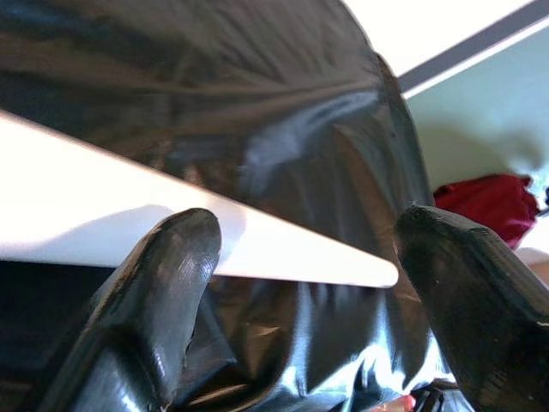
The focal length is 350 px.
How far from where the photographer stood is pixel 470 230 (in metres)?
0.077

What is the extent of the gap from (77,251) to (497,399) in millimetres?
101

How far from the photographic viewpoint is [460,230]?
0.254ft

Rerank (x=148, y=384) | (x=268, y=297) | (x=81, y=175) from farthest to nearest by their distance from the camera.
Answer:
(x=268, y=297), (x=81, y=175), (x=148, y=384)

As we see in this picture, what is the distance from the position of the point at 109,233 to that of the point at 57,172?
0.80 inches

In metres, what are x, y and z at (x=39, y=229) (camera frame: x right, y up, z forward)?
(-0.058, -0.006, 0.083)

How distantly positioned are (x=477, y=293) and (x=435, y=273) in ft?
0.046

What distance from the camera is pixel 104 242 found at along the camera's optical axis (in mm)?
95

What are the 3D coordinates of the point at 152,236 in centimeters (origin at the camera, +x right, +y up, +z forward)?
(-2.7, -0.7, 7.3)

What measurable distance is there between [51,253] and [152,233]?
34 millimetres

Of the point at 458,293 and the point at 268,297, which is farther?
the point at 268,297

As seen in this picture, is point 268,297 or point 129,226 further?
point 268,297

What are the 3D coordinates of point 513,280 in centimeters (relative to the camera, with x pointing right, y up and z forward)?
(4.3, -1.4, 6.3)

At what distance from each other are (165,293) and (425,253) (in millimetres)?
62

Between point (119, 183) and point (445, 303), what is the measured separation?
0.090m

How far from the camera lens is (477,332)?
0.068 m

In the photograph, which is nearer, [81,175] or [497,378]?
[497,378]

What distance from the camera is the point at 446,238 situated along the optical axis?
79 mm

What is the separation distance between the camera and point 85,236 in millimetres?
91

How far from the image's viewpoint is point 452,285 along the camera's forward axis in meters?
0.075

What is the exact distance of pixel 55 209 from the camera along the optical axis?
0.084 metres

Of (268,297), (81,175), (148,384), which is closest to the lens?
(148,384)

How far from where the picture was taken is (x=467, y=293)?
70mm
